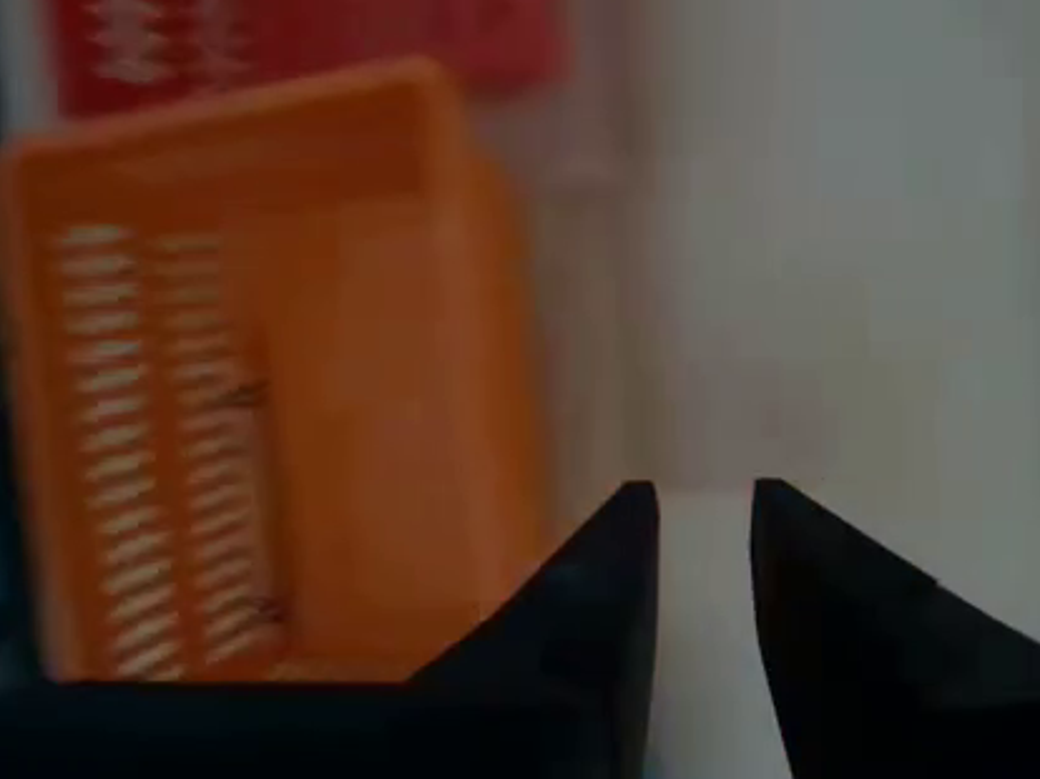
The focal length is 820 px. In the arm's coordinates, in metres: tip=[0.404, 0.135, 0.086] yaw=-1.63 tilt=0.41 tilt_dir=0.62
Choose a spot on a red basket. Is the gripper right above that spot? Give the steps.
Red basket: at (204, 3)
Where the gripper would land: (771, 435)
Offset right in the image: about -0.140 m
Offset up in the image: about 0.109 m
Image right, in the arm's axes = (cos(yaw), sin(yaw)) = (cos(-1.63), sin(-1.63)) = (-0.059, -0.998)
Image up, in the arm's axes = (-sin(yaw), cos(yaw)) = (0.998, -0.059)
Move = offset right * image right + offset up * image up = -0.140 * (-0.059, -0.998) + 0.109 * (0.998, -0.059) = (0.117, 0.133) m
Goal = tip + move = (0.404, 0.135) + (0.117, 0.133) = (0.521, 0.268) m
Distance to move = sqrt(0.117^2 + 0.133^2) = 0.177 m
Lined up (within 0.02 m)? 0.177 >= 0.02, so no
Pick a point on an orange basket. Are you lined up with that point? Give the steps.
Orange basket: at (254, 242)
Where the gripper would land: (771, 435)
Offset right in the image: about -0.139 m
Offset up in the image: about 0.050 m
Image right, in the arm's axes = (cos(yaw), sin(yaw)) = (cos(-1.63), sin(-1.63)) = (-0.059, -0.998)
Image up, in the arm's axes = (-sin(yaw), cos(yaw)) = (0.998, -0.059)
Move = offset right * image right + offset up * image up = -0.139 * (-0.059, -0.998) + 0.050 * (0.998, -0.059) = (0.058, 0.136) m
Goal = tip + move = (0.404, 0.135) + (0.058, 0.136) = (0.462, 0.271) m
Distance to move = sqrt(0.058^2 + 0.136^2) = 0.148 m
Lined up (within 0.02 m)? 0.148 >= 0.02, so no
